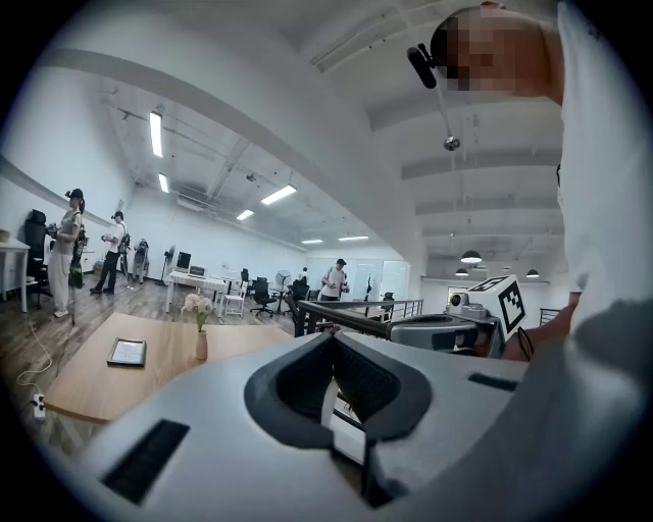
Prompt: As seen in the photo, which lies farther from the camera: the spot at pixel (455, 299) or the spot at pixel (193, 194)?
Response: The spot at pixel (193, 194)

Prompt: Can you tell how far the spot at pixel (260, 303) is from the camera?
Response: 3.74 metres

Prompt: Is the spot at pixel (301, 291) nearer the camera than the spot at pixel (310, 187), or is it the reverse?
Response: The spot at pixel (310, 187)

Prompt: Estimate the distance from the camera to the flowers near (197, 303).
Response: 0.54 metres

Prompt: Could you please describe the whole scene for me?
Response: A grey gripper with dark jaws fills the bottom of a fisheye view, beside a table holding a framed item and a small vase. Behind it is a large white room with desks, office chairs, ceiling lights and several people standing. A person in a white top, with a blurred face, is close to the camera on the right.

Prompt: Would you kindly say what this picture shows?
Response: It shows a wide-angle view from a gripper in a bright, open office-like room, with a table in front and several people standing around.

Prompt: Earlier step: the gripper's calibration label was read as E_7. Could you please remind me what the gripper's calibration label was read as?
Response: E_7

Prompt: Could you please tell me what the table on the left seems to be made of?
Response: Light-coloured wood

